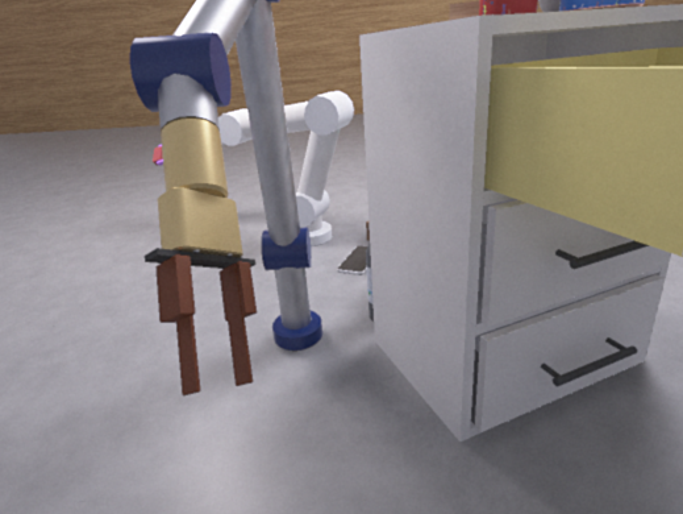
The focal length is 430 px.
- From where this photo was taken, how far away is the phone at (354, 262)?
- Somewhere near 106.6 centimeters.
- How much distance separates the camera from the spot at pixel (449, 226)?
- Maybe 49.0 centimeters.
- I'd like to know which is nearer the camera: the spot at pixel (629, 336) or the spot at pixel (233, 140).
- The closer one is the spot at pixel (629, 336).
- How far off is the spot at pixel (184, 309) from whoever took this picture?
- Around 32.7 centimeters.
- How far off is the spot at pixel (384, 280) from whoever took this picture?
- Its depth is about 69.0 centimeters.
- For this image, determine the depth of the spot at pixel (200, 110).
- Close to 39.0 centimeters.
